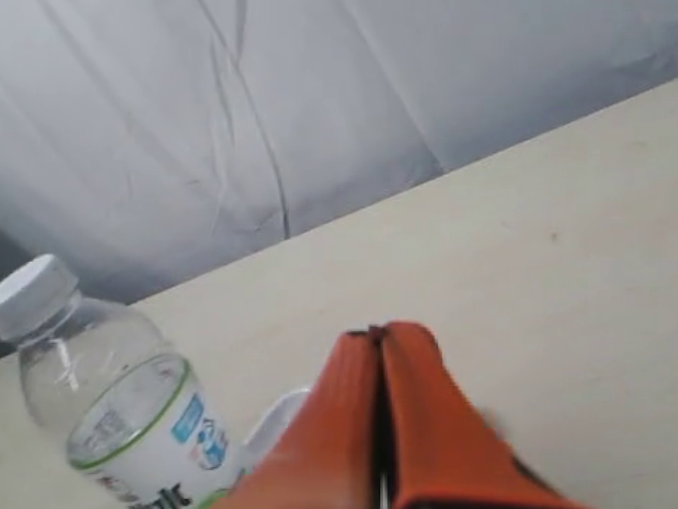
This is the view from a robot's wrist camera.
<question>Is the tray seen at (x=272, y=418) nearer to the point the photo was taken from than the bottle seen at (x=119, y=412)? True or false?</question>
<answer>false</answer>
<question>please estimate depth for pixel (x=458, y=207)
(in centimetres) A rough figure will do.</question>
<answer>64 cm</answer>
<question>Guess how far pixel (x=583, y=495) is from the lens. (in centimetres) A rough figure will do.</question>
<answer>36 cm</answer>
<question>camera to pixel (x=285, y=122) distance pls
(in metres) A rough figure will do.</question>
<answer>0.75 m</answer>
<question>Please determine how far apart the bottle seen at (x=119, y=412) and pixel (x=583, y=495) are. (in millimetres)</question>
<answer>226 mm</answer>
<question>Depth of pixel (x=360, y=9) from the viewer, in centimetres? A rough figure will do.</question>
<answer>65 cm</answer>
